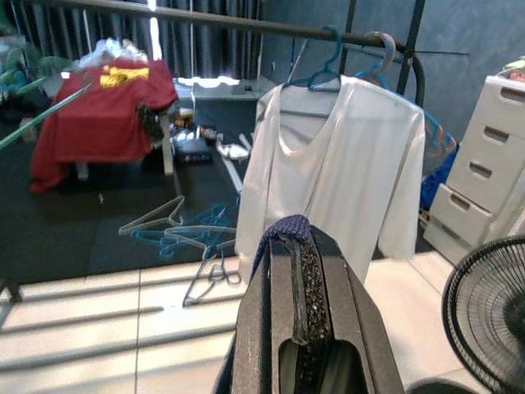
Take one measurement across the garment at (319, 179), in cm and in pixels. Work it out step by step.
Actual size: about 33.4 cm
Opposite edges: (246, 173), (419, 188)
Apparent size = sqrt((419 - 246)^2 + (188 - 173)^2) = 174 px
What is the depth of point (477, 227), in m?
1.21
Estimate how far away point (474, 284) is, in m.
0.61
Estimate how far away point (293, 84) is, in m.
0.58
